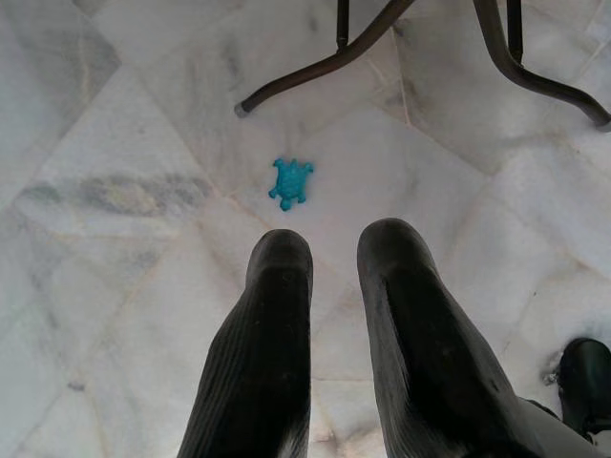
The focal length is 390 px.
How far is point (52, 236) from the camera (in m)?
0.748
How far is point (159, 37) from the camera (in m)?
0.784
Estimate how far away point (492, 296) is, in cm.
62.9
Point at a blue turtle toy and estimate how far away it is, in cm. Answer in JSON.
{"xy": [291, 182], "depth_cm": 68.7}
